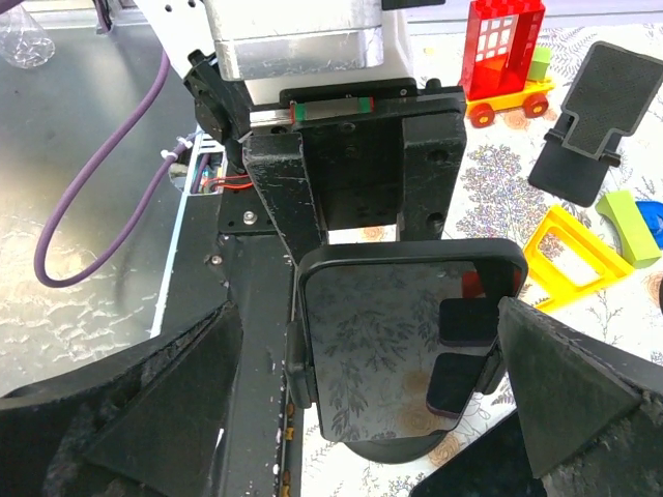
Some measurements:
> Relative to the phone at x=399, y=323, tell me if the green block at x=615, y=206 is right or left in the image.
right
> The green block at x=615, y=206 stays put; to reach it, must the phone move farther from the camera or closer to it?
farther
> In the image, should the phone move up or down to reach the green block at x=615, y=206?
up
